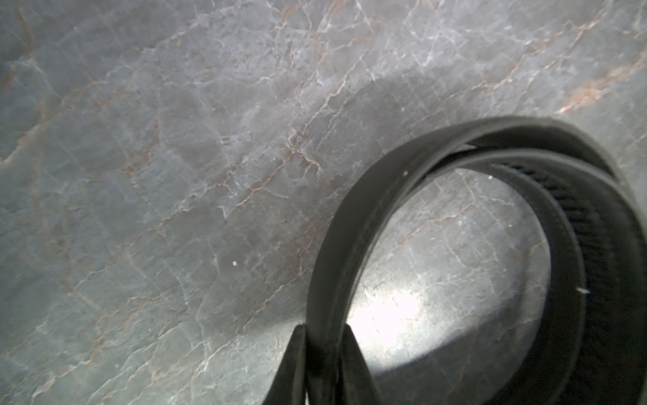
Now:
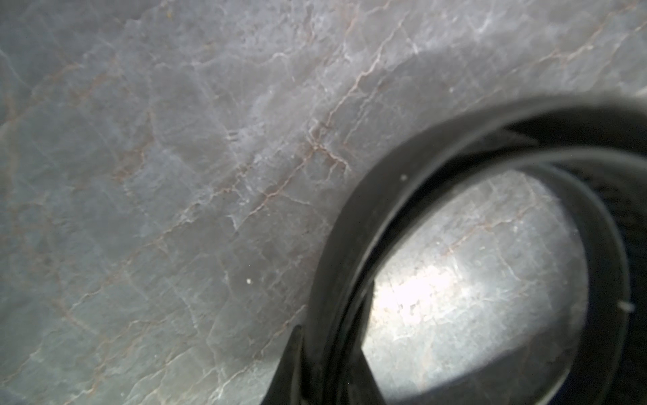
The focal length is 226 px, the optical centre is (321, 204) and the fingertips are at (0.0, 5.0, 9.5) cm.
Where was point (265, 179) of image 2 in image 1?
[251, 176]
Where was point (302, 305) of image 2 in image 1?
[280, 285]
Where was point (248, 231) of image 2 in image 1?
[235, 220]
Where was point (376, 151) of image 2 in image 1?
[343, 155]
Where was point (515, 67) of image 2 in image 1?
[452, 93]
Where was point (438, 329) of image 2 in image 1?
[398, 309]
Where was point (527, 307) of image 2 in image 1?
[473, 291]
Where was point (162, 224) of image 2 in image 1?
[162, 212]
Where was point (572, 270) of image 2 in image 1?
[509, 259]
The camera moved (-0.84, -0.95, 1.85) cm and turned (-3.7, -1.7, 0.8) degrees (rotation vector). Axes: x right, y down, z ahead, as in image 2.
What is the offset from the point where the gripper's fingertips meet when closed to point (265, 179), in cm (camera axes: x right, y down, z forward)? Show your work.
Same point in image 1: (251, 176)
Lens distortion: small, but non-square pixels can throw off triangulation
Depth ≈ 8.8 cm
Right of the camera = (x - centre x) × depth / focal length = (265 - 321) × 8.8 / 226 = -2.2 cm
Down from the camera = (y - centre y) × depth / focal length = (179 - 204) × 8.8 / 226 = -1.0 cm
Offset = (right, down, depth) - fingertips = (-2.2, -1.0, 8.8) - (0.0, 5.0, 9.5) = (-2.2, -6.0, -0.7) cm
Is that point where the fingertips would close? no
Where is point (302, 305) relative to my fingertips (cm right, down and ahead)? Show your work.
Same point in image 1: (280, 285)
Lens distortion: small
Corrected for the turn = (280, 285) rotated by (3.7, 1.7, -0.8) degrees = (289, 269)
Disparity in y = 269 - 305 = -36 px
Pixels from centre = 269 - 204 = 65 px
Depth = (focal length × move down - pixels from centre × move ahead) / disparity = (226 × (-0.95) - 65 × 1.85) / (-36) = (-214.7 - 120.25) / (-36) = -334.95 / (-36) = 9.3 cm
Right of the camera ≈ -0.8 cm
Down from the camera ≈ 3.9 cm
Offset = (right, down, depth) - fingertips = (-0.8, 3.9, 9.3) - (0.0, 5.0, 9.5) = (-0.8, -1.1, -0.2) cm
Is that point where the fingertips would close? maybe
